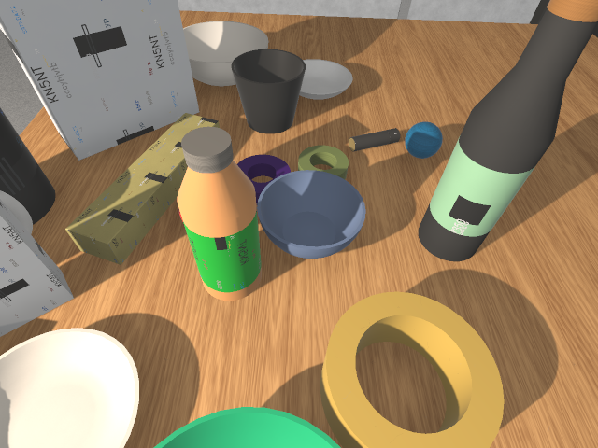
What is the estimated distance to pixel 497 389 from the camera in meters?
0.231

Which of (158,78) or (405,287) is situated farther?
(158,78)

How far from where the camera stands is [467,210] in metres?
0.303

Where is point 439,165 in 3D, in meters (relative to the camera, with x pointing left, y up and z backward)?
(-0.175, 0.073, -0.449)

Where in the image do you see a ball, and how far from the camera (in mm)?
(423, 140), 425 mm

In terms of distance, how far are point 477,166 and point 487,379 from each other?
15.1 cm

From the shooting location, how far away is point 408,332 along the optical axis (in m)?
0.281

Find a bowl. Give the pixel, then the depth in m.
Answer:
[324,79], 0.570 m

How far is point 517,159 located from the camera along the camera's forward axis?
0.257 metres

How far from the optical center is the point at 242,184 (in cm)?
24.2

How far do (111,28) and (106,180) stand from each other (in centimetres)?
16.0

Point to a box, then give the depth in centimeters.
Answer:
(136, 196), 34.9 centimeters

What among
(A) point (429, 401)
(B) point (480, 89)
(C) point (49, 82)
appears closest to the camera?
(A) point (429, 401)

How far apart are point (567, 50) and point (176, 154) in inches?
13.56

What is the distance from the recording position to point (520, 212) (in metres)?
0.402

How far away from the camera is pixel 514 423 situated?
0.262m

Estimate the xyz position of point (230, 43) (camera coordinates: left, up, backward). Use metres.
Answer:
(0.113, 0.299, -0.595)

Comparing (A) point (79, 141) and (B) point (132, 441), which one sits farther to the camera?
(A) point (79, 141)

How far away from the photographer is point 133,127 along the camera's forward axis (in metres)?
0.452

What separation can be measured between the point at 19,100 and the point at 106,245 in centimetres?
238.5
